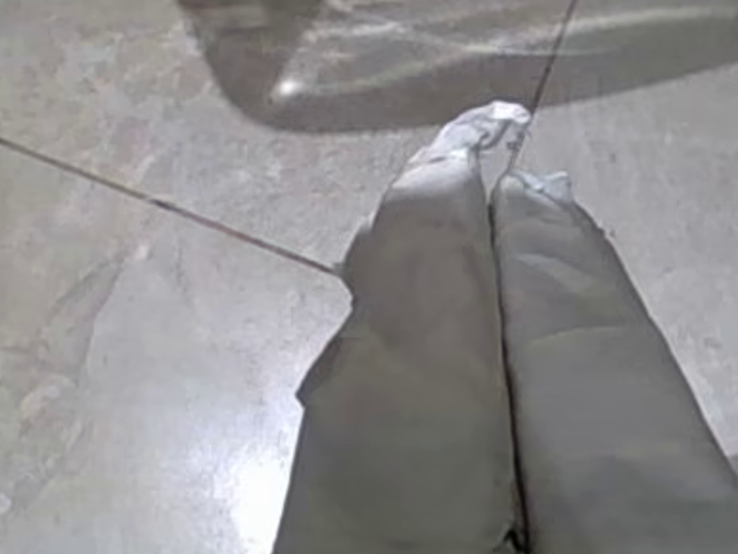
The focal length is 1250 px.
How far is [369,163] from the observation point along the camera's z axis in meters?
0.722

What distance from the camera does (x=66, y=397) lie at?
0.698 meters

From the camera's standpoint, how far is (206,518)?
68.8cm

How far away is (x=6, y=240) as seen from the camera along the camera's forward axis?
71.3cm

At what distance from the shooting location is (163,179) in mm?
720

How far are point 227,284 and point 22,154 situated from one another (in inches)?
5.59

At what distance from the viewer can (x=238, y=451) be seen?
2.277 ft

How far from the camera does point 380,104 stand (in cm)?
72.8

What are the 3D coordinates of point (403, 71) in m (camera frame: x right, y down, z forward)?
(0.019, -0.120, 0.731)

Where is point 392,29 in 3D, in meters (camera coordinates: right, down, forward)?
(0.013, -0.145, 0.736)

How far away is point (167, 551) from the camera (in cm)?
68.5

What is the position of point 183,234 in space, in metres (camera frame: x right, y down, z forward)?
(-0.107, -0.024, 0.714)

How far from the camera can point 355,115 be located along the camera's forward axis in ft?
2.384
